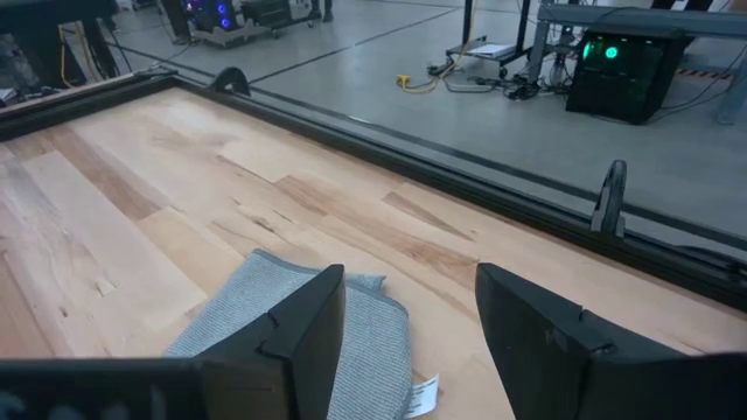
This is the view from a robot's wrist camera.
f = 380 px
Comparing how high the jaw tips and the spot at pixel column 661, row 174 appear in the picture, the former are lower.
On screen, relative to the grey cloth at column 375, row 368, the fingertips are higher.
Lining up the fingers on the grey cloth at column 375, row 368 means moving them 10 millimeters left and 113 millimeters down.
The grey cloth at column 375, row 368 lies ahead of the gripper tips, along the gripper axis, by 85 millimeters.
